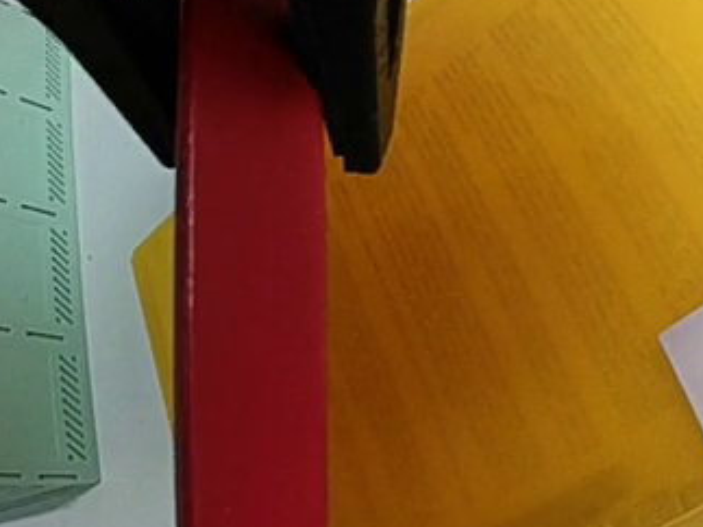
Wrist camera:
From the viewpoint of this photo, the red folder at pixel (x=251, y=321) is 0.083 meters away.
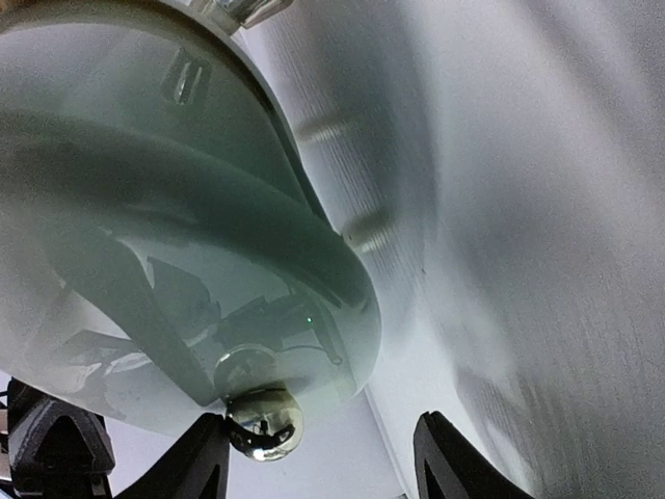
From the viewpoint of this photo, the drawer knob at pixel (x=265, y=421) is 0.087 meters away.
